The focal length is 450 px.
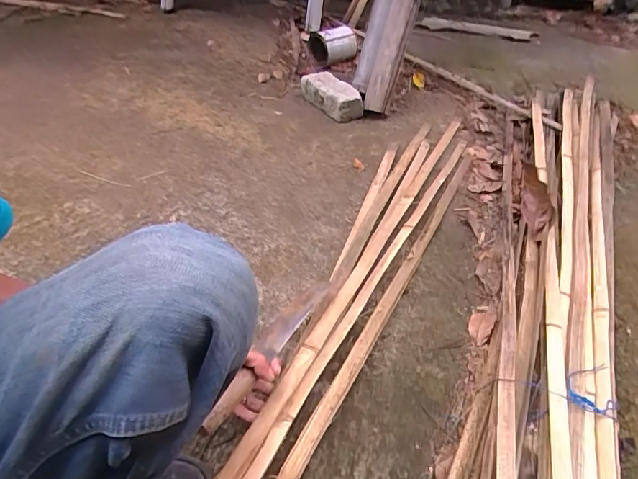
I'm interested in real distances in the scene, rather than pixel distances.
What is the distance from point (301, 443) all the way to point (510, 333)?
34.3 centimetres

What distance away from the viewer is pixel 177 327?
0.854 ft

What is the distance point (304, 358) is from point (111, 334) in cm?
41.7

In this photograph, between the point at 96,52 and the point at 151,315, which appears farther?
the point at 96,52

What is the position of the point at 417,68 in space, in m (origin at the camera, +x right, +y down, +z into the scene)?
(0.312, -0.540, 1.406)

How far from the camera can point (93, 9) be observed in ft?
5.45

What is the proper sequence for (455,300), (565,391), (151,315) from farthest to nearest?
(455,300) > (565,391) > (151,315)

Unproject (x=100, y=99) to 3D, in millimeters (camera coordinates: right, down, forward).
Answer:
(-603, -387, 1255)

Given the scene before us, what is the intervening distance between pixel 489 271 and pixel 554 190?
0.613 feet

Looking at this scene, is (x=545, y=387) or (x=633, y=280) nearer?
(x=545, y=387)

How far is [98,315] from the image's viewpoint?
0.865 ft

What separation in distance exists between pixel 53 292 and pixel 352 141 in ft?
3.10

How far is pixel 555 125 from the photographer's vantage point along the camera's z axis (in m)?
1.12

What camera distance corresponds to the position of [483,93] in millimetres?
1276

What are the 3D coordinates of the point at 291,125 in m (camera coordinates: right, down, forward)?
(-0.072, -0.302, 1.194)

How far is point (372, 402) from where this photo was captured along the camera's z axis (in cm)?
64.6

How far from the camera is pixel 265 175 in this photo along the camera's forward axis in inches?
41.45

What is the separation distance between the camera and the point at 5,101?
4.136 feet

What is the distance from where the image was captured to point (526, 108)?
1234mm

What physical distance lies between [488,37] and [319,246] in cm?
121.5

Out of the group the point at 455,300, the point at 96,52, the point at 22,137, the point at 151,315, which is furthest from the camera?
the point at 96,52

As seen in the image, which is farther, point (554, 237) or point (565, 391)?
point (554, 237)

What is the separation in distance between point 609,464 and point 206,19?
1.75 meters
